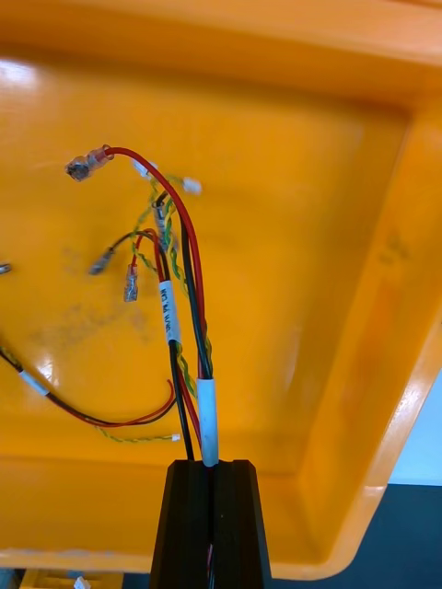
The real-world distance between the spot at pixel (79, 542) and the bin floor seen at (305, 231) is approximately 9.3in.
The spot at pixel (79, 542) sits 8.9in from the camera.
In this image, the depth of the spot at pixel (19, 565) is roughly 8.7in.
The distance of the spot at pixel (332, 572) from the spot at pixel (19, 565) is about 7.9in.
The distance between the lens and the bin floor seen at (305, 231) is 8.1in.
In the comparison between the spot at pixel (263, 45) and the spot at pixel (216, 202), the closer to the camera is the spot at pixel (263, 45).
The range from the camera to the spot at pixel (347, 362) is 9.1in.
